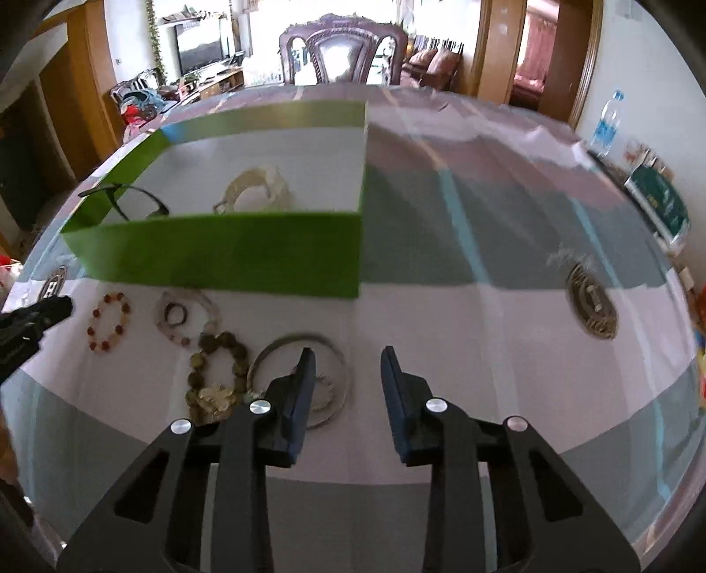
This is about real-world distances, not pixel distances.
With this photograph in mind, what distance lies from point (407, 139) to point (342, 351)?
315 millimetres

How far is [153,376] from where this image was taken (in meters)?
0.146

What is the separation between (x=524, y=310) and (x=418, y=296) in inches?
3.47

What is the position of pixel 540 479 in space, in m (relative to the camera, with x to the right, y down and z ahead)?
(0.050, 0.051, 0.044)

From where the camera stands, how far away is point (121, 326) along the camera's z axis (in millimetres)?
166

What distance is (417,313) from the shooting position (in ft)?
0.583

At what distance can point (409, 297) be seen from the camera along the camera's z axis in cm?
18.5

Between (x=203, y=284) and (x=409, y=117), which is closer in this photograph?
(x=203, y=284)

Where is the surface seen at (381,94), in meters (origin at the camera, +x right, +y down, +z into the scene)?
(0.073, -0.427, 0.492)

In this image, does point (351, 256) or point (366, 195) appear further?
point (366, 195)

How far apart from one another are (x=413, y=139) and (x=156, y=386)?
40.4cm

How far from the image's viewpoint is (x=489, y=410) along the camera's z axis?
137mm

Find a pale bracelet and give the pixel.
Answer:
[256, 189]

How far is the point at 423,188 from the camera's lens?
262mm

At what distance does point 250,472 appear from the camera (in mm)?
48

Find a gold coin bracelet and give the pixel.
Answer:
(216, 375)

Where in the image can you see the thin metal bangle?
(298, 337)

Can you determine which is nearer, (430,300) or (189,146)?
(430,300)

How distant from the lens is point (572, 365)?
0.148 meters

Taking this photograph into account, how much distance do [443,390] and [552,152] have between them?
0.520 m
